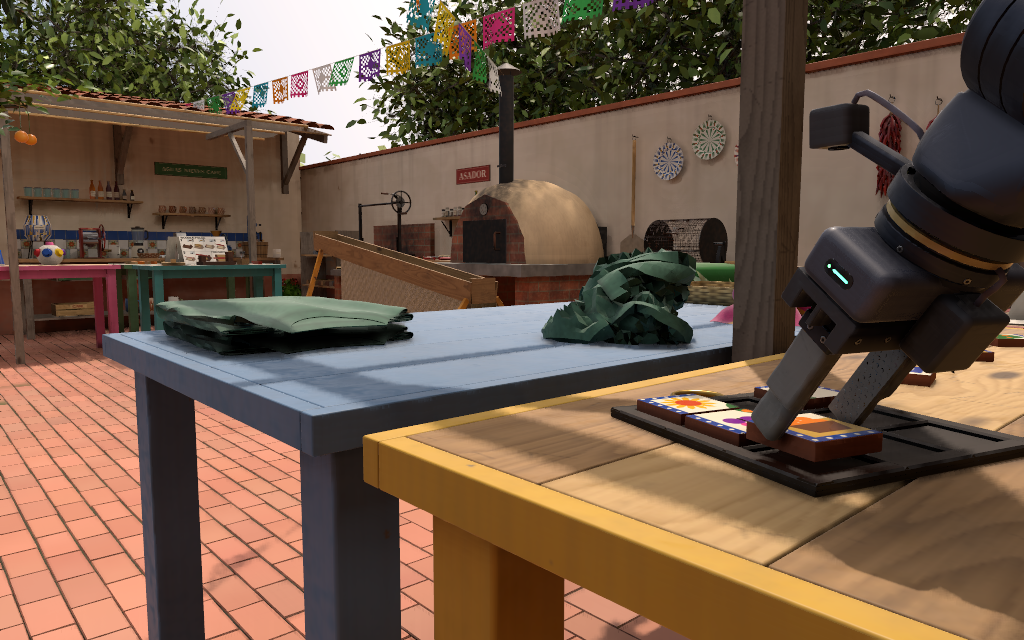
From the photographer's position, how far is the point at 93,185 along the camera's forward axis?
8.277 m

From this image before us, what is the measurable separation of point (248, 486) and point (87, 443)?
121.5 cm

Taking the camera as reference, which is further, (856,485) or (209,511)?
(209,511)

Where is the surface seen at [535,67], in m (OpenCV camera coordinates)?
(0.326, -3.504, 9.729)

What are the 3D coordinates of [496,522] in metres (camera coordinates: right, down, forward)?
(-0.009, 0.114, 0.396)

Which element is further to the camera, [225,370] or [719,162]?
[719,162]

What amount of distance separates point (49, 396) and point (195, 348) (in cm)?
450.2

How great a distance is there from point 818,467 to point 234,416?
53.6cm

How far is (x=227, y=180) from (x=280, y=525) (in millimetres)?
8029

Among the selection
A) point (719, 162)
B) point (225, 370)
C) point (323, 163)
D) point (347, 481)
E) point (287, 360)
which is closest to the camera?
point (347, 481)

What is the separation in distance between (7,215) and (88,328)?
3024 mm

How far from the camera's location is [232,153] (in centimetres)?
943.5

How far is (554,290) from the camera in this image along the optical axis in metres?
5.352

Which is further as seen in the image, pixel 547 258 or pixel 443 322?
pixel 547 258

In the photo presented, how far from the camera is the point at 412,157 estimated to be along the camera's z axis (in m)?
7.961

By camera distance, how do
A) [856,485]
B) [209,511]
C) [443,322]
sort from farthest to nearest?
[209,511], [443,322], [856,485]

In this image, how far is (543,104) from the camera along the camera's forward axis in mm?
10673

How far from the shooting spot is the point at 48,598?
6.329 feet

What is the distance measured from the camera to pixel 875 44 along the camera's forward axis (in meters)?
7.273

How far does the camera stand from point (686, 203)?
17.355 ft

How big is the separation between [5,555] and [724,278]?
10.308 feet

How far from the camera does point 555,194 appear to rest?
5616 millimetres

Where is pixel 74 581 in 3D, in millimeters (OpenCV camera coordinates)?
(-1266, 757, 2029)
